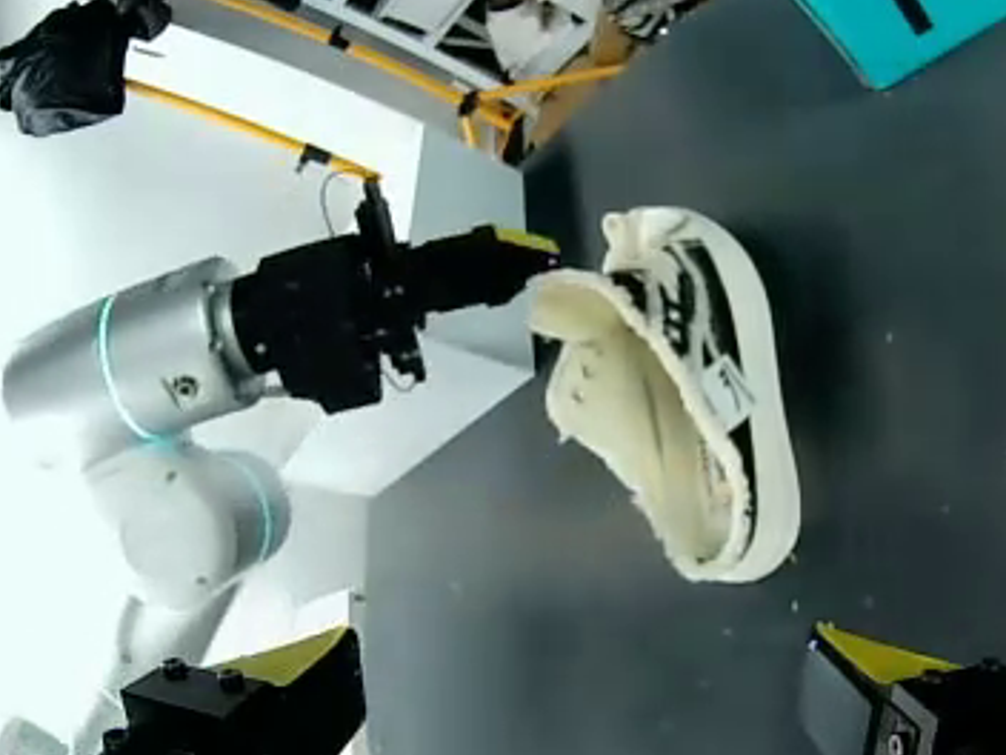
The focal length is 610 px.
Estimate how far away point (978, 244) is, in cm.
26.5
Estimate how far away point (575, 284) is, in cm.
30.6
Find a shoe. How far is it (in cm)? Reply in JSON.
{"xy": [644, 318], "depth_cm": 30.7}
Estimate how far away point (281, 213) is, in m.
1.730
